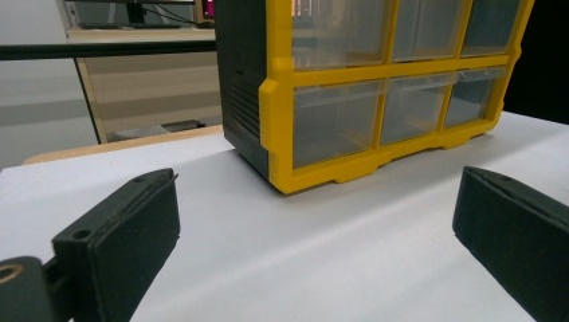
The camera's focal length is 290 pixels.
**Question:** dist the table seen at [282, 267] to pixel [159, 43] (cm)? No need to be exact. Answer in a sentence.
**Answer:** The 3D distance between the table seen at [282, 267] and pixel [159, 43] comes to 98 cm.

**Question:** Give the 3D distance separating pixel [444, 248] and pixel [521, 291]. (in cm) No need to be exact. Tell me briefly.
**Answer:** Straight-line distance, pixel [444, 248] to pixel [521, 291]: 17 cm.

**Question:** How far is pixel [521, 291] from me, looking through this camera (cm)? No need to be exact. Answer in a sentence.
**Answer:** Pixel [521, 291] is at a depth of 7 cm.

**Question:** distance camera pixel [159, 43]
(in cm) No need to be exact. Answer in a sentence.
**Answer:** The camera sees pixel [159, 43] at a depth of 97 cm.

